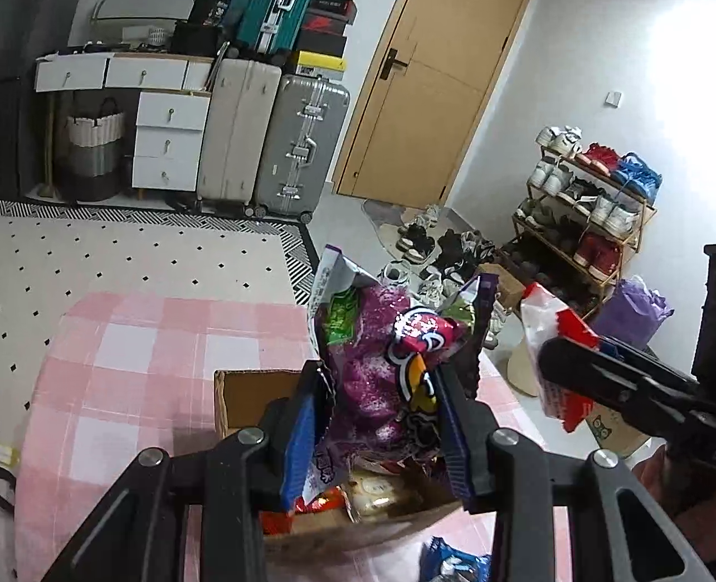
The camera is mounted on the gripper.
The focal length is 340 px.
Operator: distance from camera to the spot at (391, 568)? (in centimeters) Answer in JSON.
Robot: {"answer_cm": 28.1}
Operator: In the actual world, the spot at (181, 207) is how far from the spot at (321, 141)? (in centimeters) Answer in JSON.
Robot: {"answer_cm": 82.8}
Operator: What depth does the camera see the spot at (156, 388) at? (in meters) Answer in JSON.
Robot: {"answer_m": 0.378}
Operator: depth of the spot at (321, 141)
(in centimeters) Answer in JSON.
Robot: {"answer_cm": 170.2}
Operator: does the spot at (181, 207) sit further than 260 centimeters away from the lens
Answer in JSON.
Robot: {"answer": false}
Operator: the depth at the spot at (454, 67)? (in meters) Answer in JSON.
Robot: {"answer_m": 2.287}
